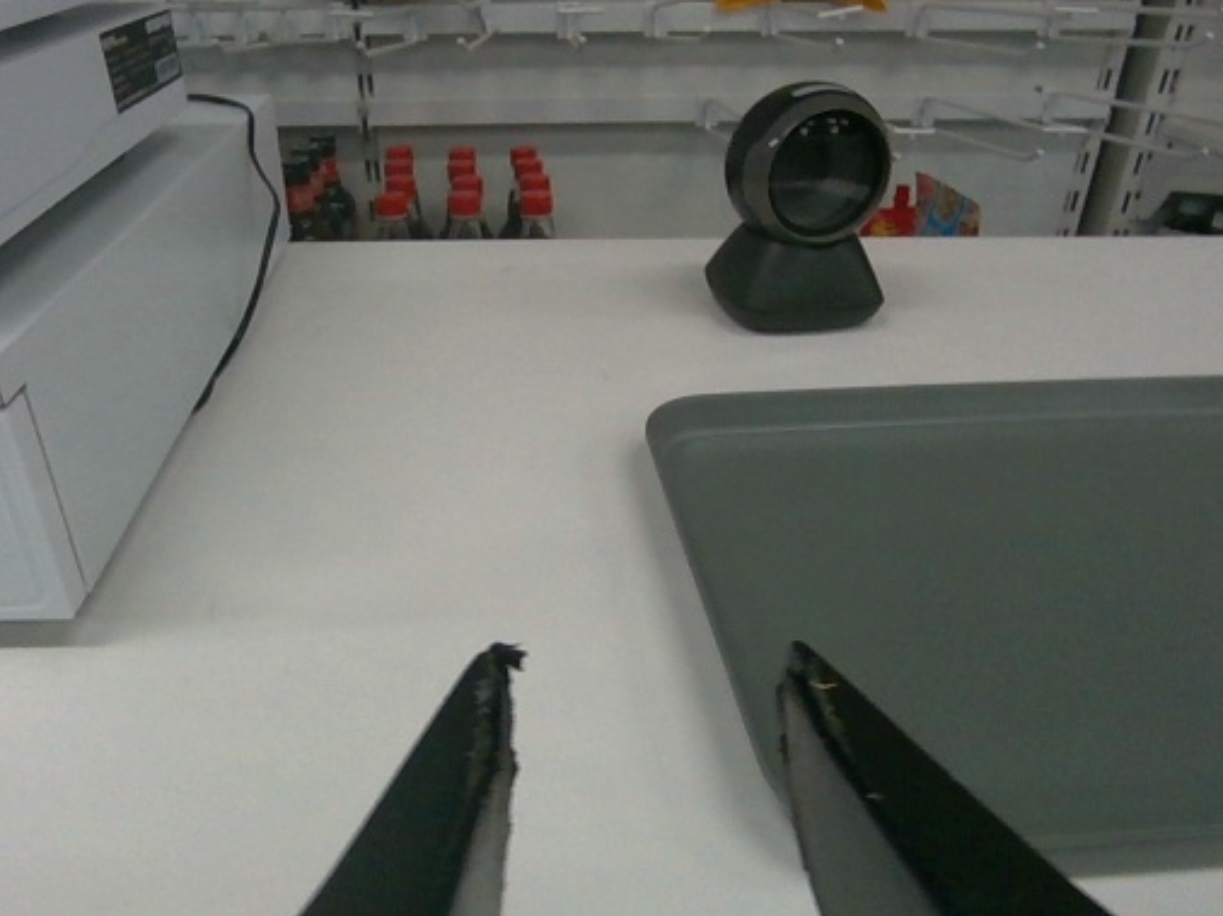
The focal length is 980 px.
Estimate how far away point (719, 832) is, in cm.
27.7
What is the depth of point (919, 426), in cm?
47.5
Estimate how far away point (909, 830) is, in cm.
7.2
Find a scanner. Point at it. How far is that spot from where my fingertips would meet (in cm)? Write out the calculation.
Where the fingertips would meet: at (632, 679), depth ≈ 10.0 cm
Scanner: at (803, 206), depth ≈ 57.2 cm
Ahead = object depth - fingertip depth = 57.2 - 10.0 = 47.2 cm
Right of the fingertips ≈ 14.1 cm
Down from the fingertips ≈ -17.0 cm
Straight-line distance = sqrt(ahead^2 + right^2 + down^2) = sqrt(47.2^2 + 14.1^2 + (-17.0)^2) = 52.1 cm
